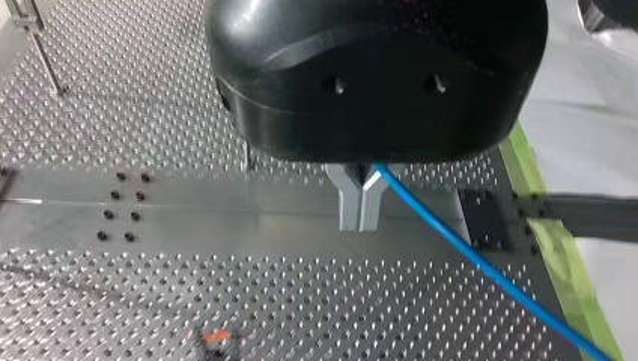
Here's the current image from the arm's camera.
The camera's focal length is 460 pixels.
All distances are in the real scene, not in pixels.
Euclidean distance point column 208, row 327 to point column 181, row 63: 17 inches.
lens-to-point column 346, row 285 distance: 21 inches.
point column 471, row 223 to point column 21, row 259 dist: 21 inches.
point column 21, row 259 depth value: 20 inches.
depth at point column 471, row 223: 24 inches.
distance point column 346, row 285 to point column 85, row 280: 11 inches.
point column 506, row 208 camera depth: 25 inches.
